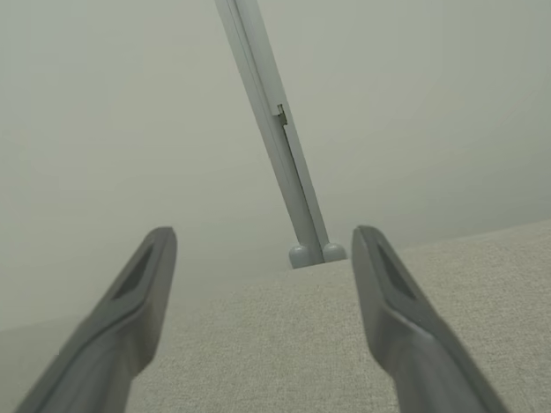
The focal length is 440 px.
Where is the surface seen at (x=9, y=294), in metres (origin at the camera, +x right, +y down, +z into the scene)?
(-0.619, 0.205, 0.975)

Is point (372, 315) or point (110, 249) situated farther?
point (110, 249)

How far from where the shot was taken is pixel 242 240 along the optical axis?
83.9cm

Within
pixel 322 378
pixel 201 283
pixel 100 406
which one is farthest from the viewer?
pixel 201 283

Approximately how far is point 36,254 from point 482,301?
0.889 m

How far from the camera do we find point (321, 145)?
0.723 meters

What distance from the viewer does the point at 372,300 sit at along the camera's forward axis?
3.47 inches

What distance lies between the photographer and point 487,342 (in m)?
0.298

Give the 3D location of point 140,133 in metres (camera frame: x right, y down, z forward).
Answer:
(-0.246, -0.133, 0.774)

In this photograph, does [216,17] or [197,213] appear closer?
[216,17]

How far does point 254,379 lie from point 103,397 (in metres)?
0.279

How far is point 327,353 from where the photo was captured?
1.093 feet

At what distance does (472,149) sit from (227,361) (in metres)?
0.526

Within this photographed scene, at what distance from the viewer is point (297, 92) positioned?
0.693 metres

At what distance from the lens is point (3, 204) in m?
0.873

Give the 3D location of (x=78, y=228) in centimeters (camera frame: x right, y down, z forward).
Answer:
(-40.8, 4.5, 87.4)

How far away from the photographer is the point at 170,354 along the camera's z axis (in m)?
0.393

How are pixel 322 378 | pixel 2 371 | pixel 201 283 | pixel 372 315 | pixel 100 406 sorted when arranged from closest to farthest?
1. pixel 100 406
2. pixel 372 315
3. pixel 322 378
4. pixel 2 371
5. pixel 201 283

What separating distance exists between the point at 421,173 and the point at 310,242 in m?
0.237

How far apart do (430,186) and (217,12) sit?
44.4 cm

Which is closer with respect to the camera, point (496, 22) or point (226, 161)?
point (496, 22)

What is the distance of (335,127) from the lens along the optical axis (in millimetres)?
706

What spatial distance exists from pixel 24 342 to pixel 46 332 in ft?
0.089
